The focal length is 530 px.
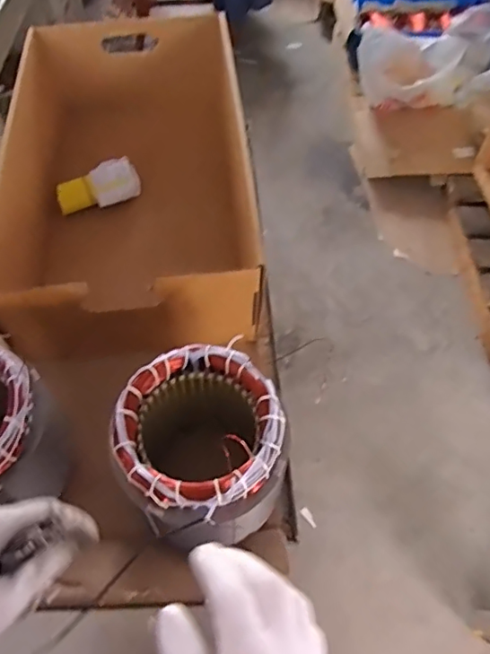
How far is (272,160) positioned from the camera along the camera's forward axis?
2.130 meters

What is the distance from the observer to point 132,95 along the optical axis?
0.862 meters

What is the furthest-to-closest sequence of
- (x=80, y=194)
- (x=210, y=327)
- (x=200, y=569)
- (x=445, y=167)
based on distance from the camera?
(x=445, y=167) → (x=80, y=194) → (x=210, y=327) → (x=200, y=569)

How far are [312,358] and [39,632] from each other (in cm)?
96.1

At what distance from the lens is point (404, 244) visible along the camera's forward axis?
75.18 inches

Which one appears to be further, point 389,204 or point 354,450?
point 389,204

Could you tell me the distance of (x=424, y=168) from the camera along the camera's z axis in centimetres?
203.3

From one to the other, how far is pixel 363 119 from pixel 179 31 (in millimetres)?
1422

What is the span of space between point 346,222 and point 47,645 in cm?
155.4

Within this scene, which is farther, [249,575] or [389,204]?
[389,204]

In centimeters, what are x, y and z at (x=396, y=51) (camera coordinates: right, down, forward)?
(57.3, -105.5, 198.9)

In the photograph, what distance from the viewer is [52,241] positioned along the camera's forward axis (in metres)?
0.730

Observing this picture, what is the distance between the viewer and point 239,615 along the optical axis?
274 millimetres

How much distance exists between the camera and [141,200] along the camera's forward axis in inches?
33.37

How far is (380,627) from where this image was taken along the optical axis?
129.4 cm

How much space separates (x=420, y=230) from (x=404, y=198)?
16.7 cm

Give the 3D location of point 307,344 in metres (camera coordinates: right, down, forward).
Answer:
(0.187, 0.046, 1.646)

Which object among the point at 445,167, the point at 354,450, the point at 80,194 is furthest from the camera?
the point at 445,167

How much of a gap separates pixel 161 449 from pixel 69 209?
398mm

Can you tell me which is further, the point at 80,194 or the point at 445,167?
the point at 445,167

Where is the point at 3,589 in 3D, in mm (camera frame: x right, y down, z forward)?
(-134, 144, 294)

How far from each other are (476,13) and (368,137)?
0.751m

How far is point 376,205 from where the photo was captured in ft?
6.574
